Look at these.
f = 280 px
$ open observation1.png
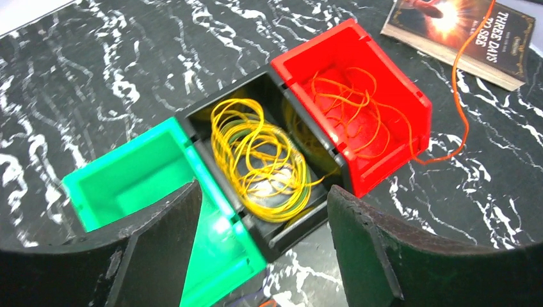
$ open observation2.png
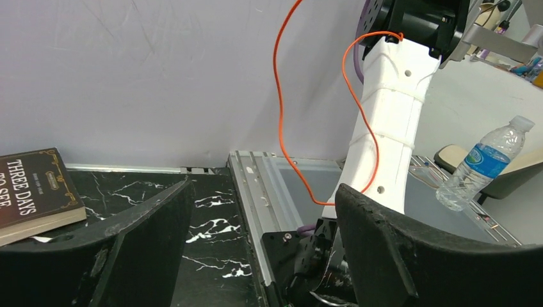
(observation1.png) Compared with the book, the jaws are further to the left in the image.
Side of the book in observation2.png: left.
